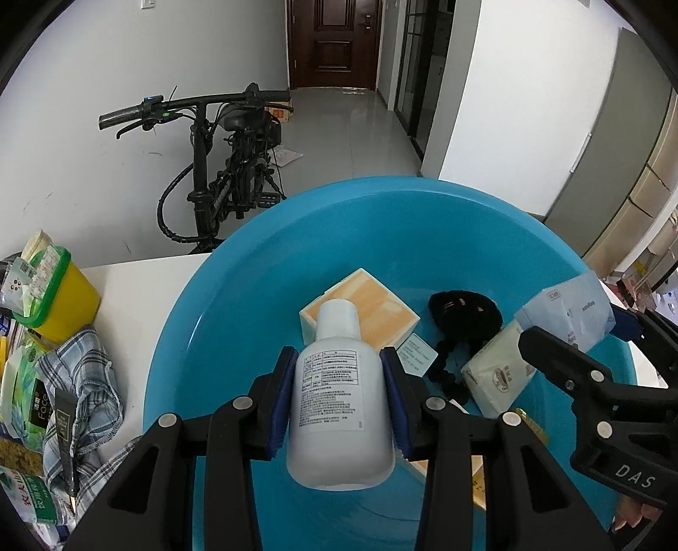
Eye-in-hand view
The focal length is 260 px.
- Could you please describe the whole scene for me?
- A black gripper holds a white plastic bottle with a printed label above a round blue basin containing a few small items, while a second gripper on the right holds a pale, soft-looking packet. On the left, a yellow and green container, a checked cloth and other odds and ends sit on a white surface. A black bicycle stands by the wall in the background, with a hallway leading to a closed door.
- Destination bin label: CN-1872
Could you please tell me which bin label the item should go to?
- The item should go to the bin labelled CN-1872.
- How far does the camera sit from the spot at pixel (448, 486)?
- 0.043 m.
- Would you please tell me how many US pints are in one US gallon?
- Eight US pints
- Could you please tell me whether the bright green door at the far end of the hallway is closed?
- The door at the far end is actually dark brown, and it appears to be closed.
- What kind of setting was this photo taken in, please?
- Indoors, apparently in a home
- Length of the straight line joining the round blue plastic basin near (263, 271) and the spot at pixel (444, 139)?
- 1.401 m.
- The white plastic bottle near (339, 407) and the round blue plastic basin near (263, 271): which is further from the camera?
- The round blue plastic basin.
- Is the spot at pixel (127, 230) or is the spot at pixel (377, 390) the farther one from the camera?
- The spot at pixel (127, 230).
